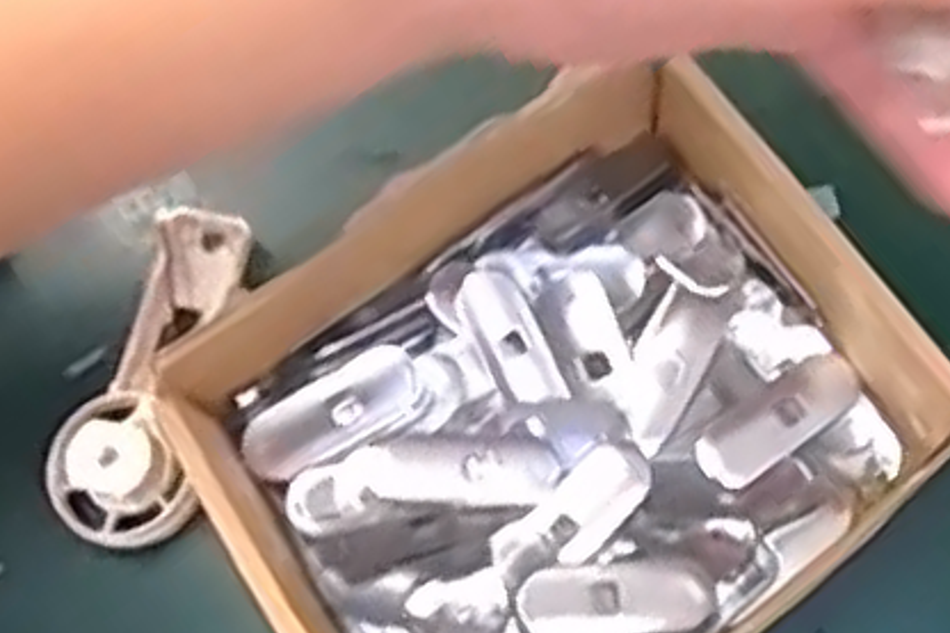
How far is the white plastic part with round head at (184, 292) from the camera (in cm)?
38.5
